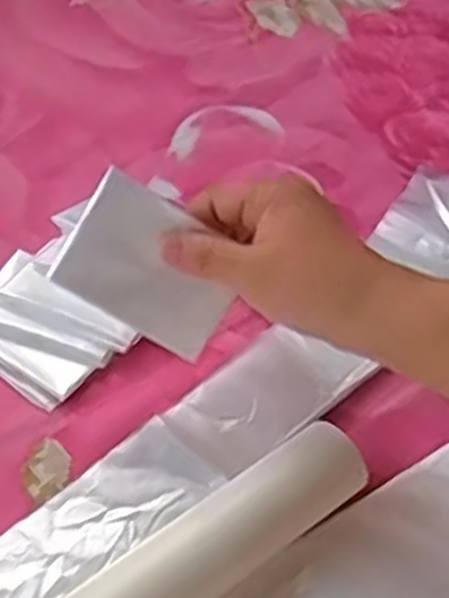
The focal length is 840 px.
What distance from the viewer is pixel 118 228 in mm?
404

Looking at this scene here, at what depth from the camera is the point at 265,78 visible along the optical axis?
64.3 centimetres

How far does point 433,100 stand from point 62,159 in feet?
0.915

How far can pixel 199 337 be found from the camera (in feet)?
1.378

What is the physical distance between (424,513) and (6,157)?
1.157 feet

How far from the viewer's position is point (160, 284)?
1.350 feet

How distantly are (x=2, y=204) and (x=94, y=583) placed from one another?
272 mm

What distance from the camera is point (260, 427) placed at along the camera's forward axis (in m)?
0.446

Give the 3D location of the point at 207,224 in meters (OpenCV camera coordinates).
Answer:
(-0.009, -0.036, 0.412)

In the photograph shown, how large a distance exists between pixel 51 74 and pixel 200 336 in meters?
0.303

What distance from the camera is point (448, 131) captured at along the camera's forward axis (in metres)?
0.622

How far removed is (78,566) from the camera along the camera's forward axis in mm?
381

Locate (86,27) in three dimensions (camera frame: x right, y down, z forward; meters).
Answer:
(-0.110, -0.212, 0.665)

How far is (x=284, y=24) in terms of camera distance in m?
0.695

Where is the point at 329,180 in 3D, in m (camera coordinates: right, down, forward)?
(0.068, -0.078, 0.582)

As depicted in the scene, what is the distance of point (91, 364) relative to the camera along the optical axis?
0.456 metres

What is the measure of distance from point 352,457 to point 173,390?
10.8cm
